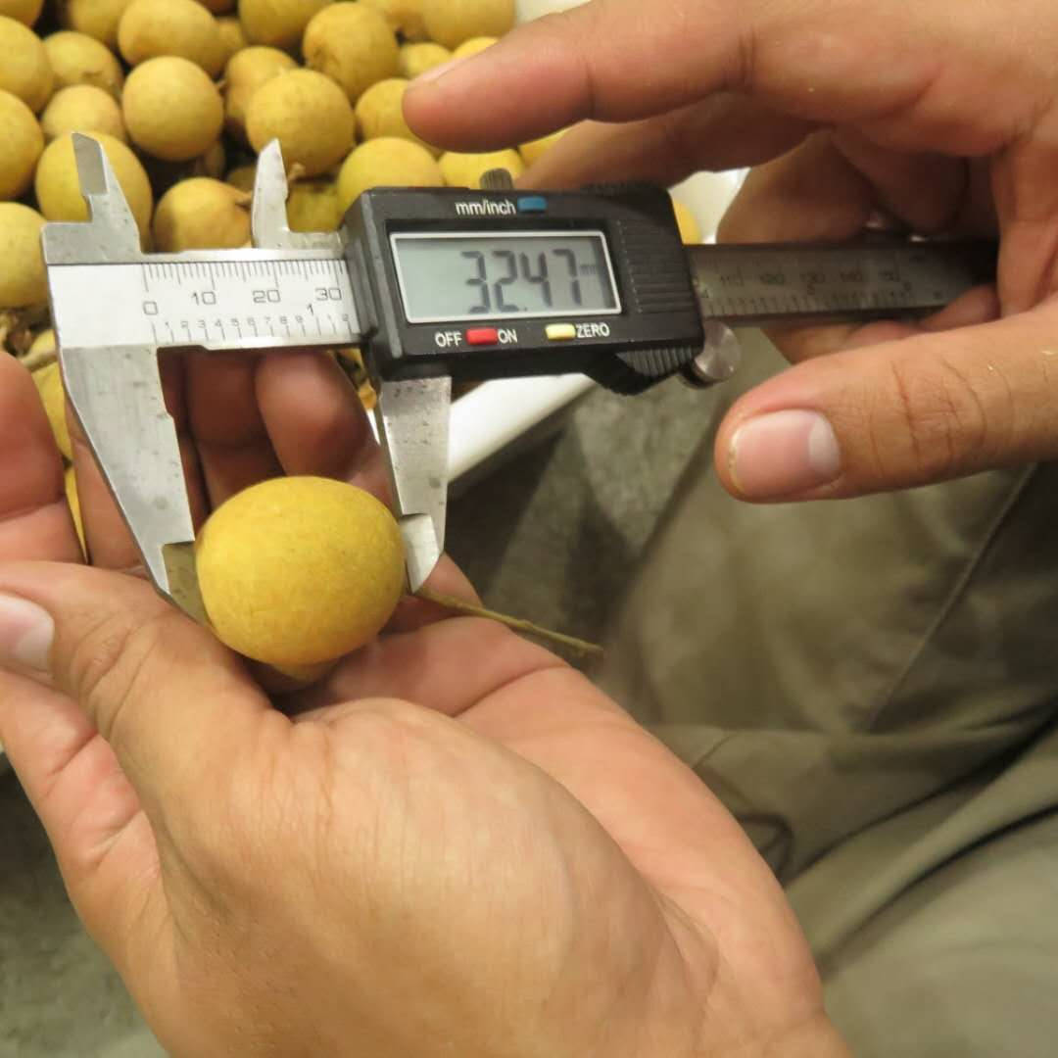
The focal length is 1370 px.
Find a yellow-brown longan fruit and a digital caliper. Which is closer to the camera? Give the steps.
Yellow-brown longan fruit: pixel (300, 569), depth ≈ 20.4 cm
Digital caliper: pixel (433, 314), depth ≈ 22.5 cm
Comparison: 20.4 < 22.5
Closer to the camera: yellow-brown longan fruit
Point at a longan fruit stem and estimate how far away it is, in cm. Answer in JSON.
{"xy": [510, 622], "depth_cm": 24.5}
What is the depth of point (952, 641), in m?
0.297
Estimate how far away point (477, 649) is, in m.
0.253
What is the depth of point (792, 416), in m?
0.201
